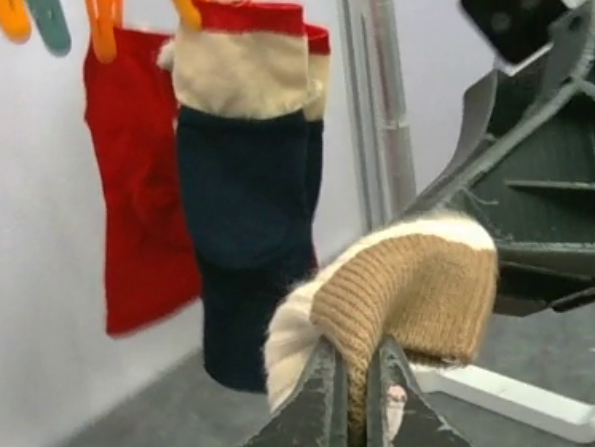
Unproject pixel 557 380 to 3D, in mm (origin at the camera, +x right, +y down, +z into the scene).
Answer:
(243, 147, 616)

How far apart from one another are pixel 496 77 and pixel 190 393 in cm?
50.8

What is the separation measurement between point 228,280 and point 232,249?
0.023 m

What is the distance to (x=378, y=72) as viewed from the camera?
53.1 cm

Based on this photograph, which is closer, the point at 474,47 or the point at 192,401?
the point at 192,401

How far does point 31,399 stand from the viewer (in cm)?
65.9

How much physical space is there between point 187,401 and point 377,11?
0.406m

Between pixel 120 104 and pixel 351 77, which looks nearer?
pixel 120 104

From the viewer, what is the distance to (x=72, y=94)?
0.657 meters

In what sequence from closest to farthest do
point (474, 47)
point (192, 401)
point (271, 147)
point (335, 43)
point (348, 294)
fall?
1. point (348, 294)
2. point (271, 147)
3. point (192, 401)
4. point (474, 47)
5. point (335, 43)

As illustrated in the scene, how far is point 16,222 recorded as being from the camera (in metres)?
0.631

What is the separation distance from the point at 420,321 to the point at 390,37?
16.10 inches

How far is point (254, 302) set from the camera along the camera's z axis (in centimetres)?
42.5

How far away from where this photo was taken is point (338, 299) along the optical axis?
13.4cm

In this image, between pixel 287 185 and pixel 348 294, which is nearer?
pixel 348 294

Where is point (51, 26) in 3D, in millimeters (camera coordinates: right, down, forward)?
(-141, -114, 422)

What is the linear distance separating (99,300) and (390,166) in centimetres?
32.9

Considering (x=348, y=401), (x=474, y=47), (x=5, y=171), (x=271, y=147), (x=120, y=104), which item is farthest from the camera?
(x=474, y=47)

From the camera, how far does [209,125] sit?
1.276 ft

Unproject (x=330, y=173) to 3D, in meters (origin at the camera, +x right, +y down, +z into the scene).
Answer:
(0.048, -0.068, 0.948)

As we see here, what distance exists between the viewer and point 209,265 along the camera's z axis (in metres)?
0.412

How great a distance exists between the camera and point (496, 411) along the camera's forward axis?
590 millimetres
